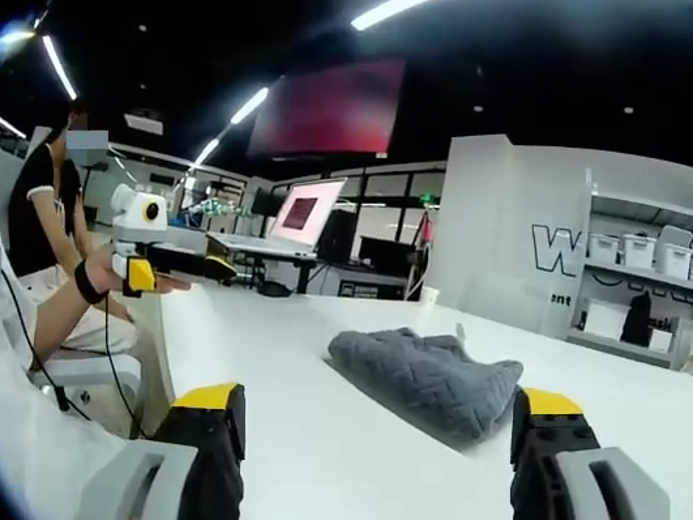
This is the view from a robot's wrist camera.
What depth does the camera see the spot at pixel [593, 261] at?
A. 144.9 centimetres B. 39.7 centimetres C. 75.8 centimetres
A. 144.9 centimetres
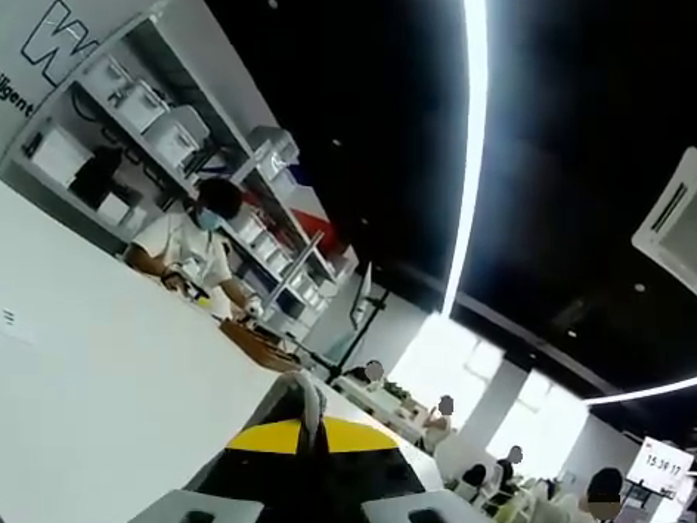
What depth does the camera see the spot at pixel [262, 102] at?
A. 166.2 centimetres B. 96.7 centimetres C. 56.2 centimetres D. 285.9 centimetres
D. 285.9 centimetres
